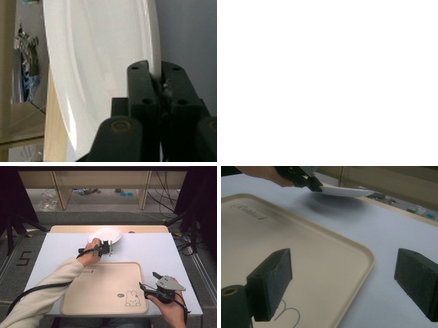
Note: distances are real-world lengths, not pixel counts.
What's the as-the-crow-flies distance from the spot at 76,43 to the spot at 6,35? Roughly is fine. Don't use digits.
Forty-nine inches
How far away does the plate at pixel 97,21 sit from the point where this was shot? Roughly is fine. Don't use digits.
Eight inches
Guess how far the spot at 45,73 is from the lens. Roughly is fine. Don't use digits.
Seventy-two inches
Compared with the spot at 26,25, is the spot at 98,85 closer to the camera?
Yep
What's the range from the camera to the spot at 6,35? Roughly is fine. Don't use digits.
Fifty-three inches
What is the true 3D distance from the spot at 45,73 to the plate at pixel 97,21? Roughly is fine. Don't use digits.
Sixty-six inches
